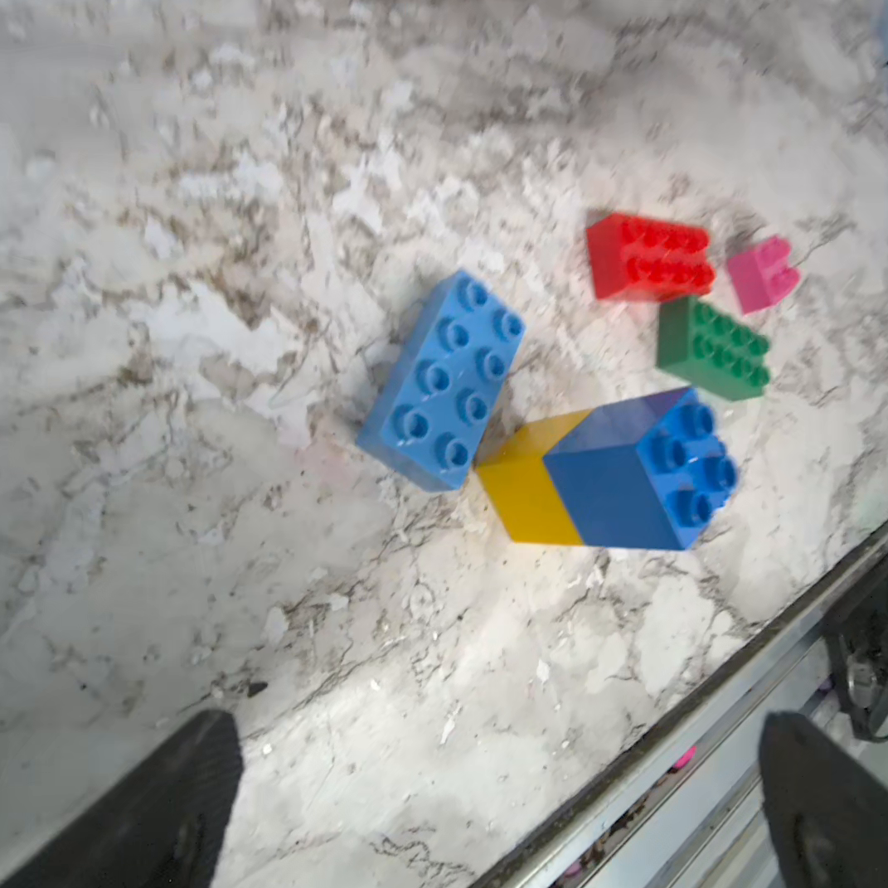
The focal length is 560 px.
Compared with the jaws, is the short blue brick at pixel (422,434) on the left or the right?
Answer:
Pretty sure it's left.
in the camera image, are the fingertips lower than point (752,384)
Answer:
Yes.
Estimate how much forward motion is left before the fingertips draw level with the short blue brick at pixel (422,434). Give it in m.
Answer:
The short blue brick at pixel (422,434) is 0.086 meters ahead.
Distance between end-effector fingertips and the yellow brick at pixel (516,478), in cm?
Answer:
9.6 centimeters.
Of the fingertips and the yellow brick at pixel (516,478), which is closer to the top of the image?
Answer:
The yellow brick at pixel (516,478) is nearer the top of the image than the fingertips.
